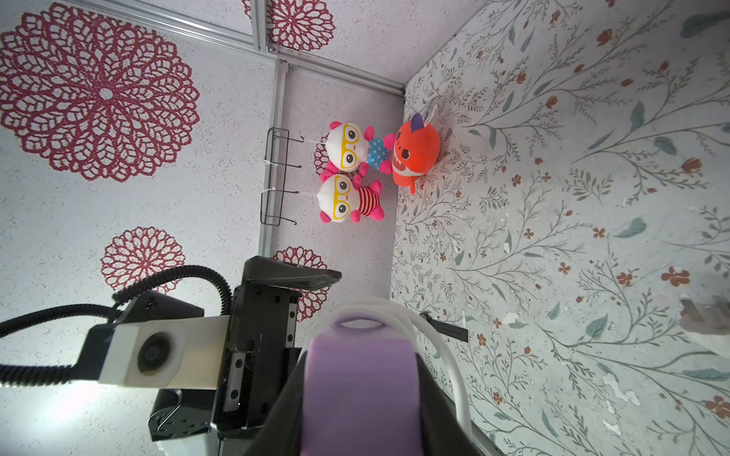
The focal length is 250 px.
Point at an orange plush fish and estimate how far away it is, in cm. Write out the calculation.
Position in the image: (416, 148)
Edges: (395, 140), (433, 166)
Span in pixels = √((433 - 395)² + (166 - 140)²) = 46 px
True span ≈ 9.8 cm
Distance = focal length · true span / span in pixels = 250 · 9.8 / 46 = 53.3 cm
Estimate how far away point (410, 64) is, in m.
0.71
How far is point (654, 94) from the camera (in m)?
0.25
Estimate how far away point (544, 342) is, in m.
0.33
